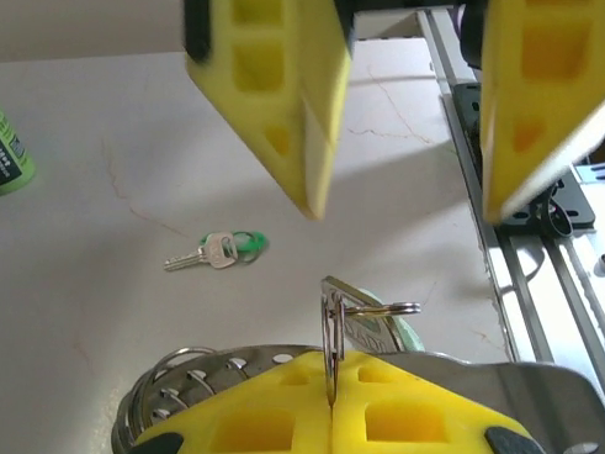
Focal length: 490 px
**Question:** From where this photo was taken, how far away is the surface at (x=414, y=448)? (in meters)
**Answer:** About 0.062 meters.

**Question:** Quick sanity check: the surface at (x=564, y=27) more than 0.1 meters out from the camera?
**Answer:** No

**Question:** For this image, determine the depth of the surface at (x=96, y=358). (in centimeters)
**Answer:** Maybe 30.4 centimeters.

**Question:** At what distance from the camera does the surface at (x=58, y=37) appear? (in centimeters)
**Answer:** It's roughly 69.0 centimeters from the lens.

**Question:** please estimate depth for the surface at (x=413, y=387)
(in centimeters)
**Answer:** The camera is 7.6 centimeters from the surface at (x=413, y=387).

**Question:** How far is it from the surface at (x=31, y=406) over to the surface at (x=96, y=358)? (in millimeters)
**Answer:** Looks like 40 millimeters.

